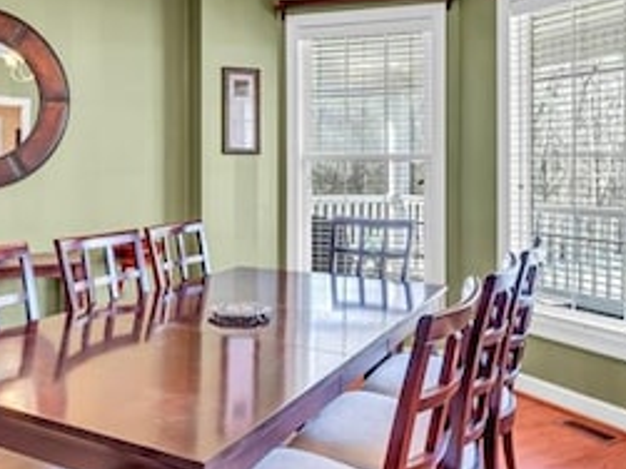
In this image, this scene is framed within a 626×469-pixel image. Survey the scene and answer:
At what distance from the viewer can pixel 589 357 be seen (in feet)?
12.2

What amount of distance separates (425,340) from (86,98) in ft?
11.0

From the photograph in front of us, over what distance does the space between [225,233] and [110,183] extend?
2.57 ft

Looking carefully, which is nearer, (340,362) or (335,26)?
(340,362)

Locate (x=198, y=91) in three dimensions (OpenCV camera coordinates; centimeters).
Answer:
(-73, -91, 435)

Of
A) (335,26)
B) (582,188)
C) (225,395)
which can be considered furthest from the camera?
(335,26)

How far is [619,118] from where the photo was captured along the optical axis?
11.5ft

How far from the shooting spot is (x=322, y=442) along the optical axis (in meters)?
2.15

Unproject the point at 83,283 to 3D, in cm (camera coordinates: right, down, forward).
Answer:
(-87, 18, 264)

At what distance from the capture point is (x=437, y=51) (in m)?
4.27

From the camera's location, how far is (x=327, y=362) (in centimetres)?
185

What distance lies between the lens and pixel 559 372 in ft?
12.7

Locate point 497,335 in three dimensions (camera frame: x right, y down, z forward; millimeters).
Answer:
(444, 241, 1840)

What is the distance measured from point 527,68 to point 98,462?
3.28 metres

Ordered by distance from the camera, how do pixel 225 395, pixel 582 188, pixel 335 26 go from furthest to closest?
pixel 335 26, pixel 582 188, pixel 225 395

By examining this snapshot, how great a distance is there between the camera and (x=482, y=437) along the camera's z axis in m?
2.30

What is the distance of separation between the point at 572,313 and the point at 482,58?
147 centimetres

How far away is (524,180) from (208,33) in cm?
206

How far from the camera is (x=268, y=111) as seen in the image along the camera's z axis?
454cm

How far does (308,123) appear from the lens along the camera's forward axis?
459 cm

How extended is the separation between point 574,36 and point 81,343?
2905 mm

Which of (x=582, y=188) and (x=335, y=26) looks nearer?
(x=582, y=188)

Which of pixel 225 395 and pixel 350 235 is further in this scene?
pixel 350 235
